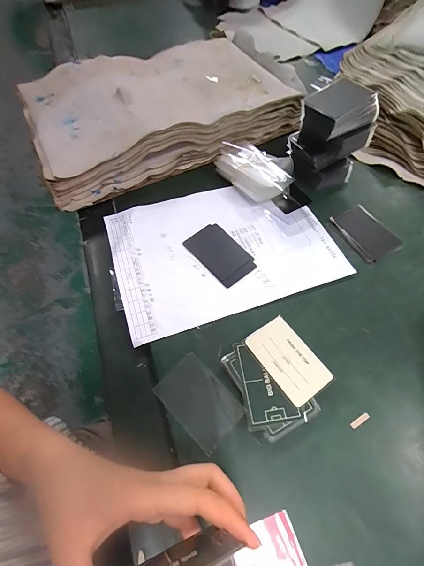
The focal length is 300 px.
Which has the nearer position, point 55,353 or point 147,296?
point 147,296

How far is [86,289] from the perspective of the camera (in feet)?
4.133

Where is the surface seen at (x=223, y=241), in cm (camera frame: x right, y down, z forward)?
(1.5, -5.8, 41.8)

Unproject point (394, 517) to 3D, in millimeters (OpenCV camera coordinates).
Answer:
(161, 208, 266)

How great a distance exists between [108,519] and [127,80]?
567mm

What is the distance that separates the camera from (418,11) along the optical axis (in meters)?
0.551

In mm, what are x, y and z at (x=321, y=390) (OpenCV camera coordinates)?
(112, 109, 306)

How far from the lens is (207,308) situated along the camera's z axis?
1.207 feet

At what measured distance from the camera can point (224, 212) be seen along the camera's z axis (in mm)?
439

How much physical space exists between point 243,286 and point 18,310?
3.921ft

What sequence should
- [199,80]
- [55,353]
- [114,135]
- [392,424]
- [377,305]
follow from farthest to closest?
1. [55,353]
2. [199,80]
3. [114,135]
4. [377,305]
5. [392,424]

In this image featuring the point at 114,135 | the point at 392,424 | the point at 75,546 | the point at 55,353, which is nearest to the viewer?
the point at 75,546

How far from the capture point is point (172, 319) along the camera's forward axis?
1.179ft

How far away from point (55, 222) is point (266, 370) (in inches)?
58.07

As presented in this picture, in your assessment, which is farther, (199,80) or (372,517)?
(199,80)

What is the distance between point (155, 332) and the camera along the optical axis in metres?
0.352

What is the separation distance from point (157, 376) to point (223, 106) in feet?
1.404

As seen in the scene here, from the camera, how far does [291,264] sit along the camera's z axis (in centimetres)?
40.2

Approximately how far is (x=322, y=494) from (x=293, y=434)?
0.054 metres

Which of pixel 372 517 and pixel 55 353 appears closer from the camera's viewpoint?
pixel 372 517

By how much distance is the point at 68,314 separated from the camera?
47.97 inches

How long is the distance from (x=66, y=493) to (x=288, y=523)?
0.191m

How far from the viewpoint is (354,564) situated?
25.1cm
